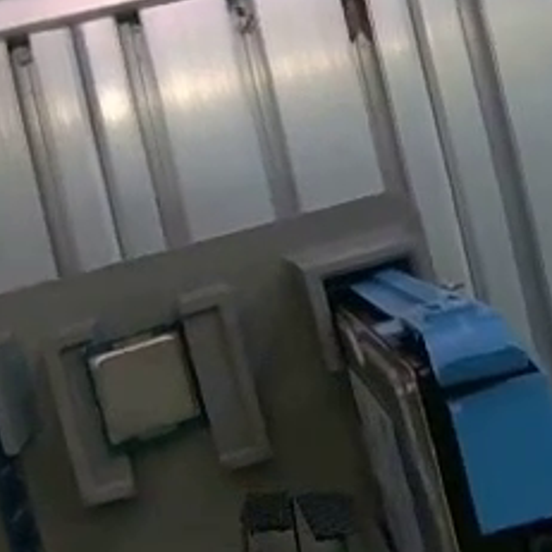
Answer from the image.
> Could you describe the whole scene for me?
A grey fixture with raised brackets sits on a ridged silvery metal surface. A small metallic piece rests between two of the brackets, and a larger item with a bright blue part is fitted in a slot on the right. Two dark, textured fingertips poke in from the bottom edge.
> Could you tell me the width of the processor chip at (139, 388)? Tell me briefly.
1.3 inches
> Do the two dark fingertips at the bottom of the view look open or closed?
Closed, or very nearly so
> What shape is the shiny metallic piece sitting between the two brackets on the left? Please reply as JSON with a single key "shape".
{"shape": "square"}
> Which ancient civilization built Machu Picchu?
The Inca
